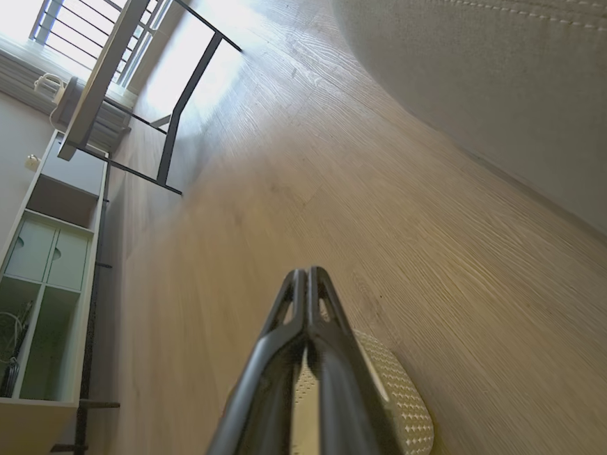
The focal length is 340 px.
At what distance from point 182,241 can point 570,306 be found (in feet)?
3.982

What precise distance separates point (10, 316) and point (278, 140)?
4.398 ft

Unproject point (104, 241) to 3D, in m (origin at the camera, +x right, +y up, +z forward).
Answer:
(-1.330, -0.092, 2.300)

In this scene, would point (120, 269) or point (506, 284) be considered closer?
point (506, 284)

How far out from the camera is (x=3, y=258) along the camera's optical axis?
1.365 metres

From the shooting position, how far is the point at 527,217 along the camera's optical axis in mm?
466

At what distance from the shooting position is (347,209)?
0.727 meters

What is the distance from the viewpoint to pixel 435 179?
0.595m

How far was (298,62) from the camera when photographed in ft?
3.702

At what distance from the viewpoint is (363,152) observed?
756mm

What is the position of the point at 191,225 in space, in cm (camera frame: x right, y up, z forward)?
(-42.4, 0.9, 131.0)

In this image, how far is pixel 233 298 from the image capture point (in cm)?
93.4

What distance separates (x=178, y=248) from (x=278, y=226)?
608mm

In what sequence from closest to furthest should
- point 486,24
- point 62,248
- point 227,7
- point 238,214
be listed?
point 486,24
point 238,214
point 62,248
point 227,7

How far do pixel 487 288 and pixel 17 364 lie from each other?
5.296ft

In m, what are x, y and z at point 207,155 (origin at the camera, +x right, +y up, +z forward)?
(-0.405, 0.305, 1.457)

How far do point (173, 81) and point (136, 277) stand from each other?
5.135 feet

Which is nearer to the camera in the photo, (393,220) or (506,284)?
(506,284)

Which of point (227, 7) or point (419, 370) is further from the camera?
point (227, 7)

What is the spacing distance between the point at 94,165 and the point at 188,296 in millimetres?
1609

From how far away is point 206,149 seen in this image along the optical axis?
1495 millimetres

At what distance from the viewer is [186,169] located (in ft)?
5.209

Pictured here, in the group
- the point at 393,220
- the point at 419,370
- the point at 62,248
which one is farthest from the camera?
the point at 62,248
